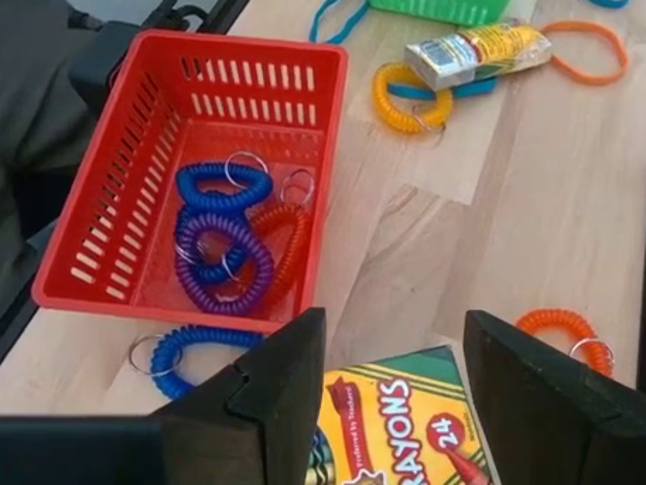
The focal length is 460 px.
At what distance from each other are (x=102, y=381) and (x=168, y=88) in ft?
0.534

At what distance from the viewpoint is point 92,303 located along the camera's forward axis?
0.621 ft

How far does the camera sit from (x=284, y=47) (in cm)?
24.2

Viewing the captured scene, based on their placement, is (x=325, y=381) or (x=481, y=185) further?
(x=481, y=185)

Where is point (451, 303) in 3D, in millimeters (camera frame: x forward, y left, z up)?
(239, -69, -32)

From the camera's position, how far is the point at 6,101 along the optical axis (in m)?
0.558

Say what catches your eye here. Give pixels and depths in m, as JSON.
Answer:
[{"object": "crayon box", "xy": [399, 429], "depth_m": 0.190}]

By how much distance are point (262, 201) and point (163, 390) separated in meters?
0.106

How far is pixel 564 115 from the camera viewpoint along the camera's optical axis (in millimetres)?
284

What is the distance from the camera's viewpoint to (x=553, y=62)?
0.302 metres

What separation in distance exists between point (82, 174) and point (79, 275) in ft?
0.149

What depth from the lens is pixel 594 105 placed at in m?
0.287

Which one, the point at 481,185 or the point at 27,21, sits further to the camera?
the point at 27,21

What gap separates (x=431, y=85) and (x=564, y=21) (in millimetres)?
130

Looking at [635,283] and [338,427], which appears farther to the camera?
[635,283]

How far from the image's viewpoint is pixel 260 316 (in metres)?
0.234

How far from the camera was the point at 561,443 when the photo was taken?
0.062 meters

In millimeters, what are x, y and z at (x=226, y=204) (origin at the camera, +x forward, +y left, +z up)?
(239, 48, 19)
